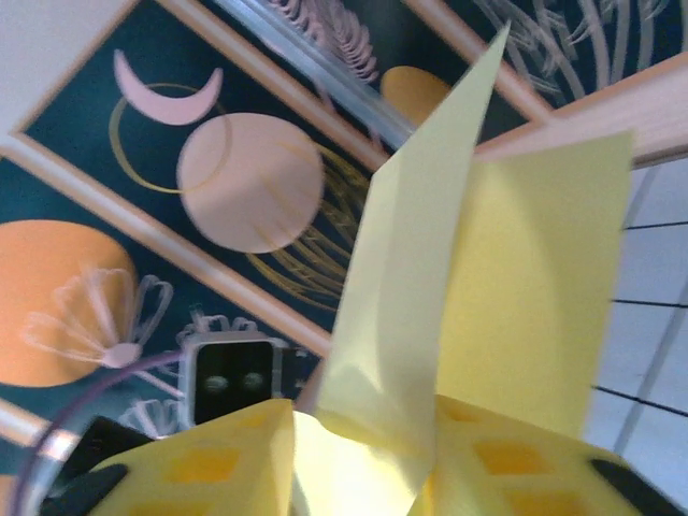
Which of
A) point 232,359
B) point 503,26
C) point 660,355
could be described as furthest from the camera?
point 503,26

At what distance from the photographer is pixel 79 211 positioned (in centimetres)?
66.3

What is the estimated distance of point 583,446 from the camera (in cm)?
6.6

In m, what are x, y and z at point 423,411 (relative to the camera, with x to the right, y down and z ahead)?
(0.016, 0.029, 0.083)

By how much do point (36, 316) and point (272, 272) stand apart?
0.370m

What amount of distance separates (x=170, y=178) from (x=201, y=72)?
0.191m

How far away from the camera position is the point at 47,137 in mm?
650

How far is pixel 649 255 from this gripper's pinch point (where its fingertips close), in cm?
49.6

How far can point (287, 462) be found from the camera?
89 millimetres

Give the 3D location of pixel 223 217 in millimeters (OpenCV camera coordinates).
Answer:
(-210, -78, 739)

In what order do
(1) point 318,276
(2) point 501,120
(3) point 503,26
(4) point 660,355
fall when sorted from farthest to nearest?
(1) point 318,276 > (2) point 501,120 > (3) point 503,26 > (4) point 660,355

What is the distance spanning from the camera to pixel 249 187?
2.483ft

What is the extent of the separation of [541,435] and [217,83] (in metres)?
0.783

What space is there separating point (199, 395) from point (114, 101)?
25.52 inches

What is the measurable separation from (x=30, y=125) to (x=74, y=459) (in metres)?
0.617

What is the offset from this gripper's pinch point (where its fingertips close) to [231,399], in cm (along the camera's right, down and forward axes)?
(-5.7, 3.2, 11.3)

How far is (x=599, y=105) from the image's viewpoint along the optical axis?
53.4cm

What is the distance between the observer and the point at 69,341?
658 millimetres

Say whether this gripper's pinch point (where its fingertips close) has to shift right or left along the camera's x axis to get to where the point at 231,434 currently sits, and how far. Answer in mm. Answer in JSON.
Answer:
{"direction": "left", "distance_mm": 22}

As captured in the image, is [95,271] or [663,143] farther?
[95,271]

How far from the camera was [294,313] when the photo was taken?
776 mm

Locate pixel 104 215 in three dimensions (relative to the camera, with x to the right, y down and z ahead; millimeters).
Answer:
(-382, -75, 675)

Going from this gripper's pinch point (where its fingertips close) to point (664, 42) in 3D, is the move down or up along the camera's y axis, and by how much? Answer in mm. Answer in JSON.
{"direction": "up", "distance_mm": 261}

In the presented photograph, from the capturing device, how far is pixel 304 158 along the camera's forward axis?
31.15 inches

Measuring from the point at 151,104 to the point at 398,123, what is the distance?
437 mm

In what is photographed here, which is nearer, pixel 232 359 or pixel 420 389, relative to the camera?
pixel 420 389

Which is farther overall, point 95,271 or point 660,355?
point 95,271
